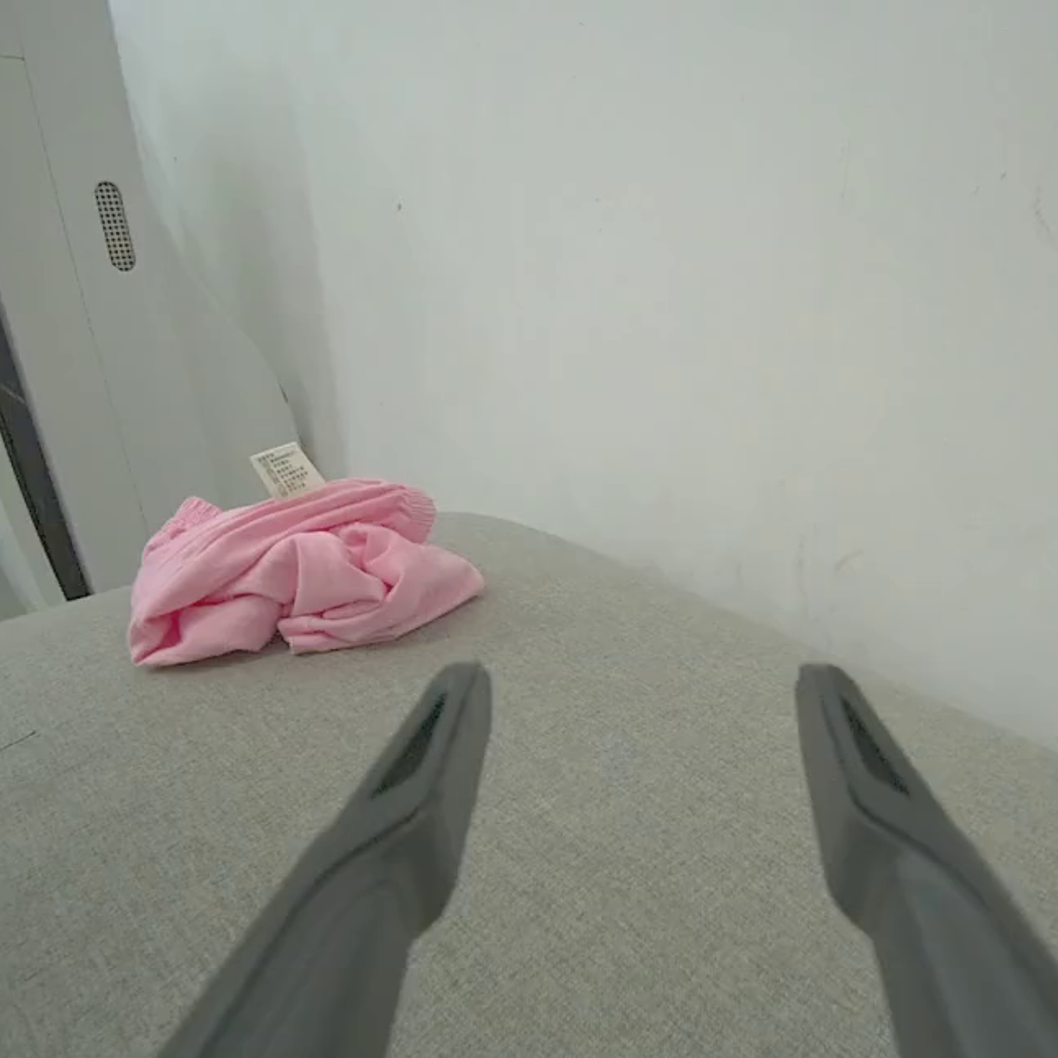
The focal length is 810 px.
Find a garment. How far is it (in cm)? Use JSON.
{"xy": [293, 574], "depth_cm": 39.0}
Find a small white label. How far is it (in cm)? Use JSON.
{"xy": [285, 470], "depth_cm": 40.1}
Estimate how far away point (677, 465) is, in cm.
68.0
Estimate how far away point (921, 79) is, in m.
0.452
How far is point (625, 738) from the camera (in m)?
0.341
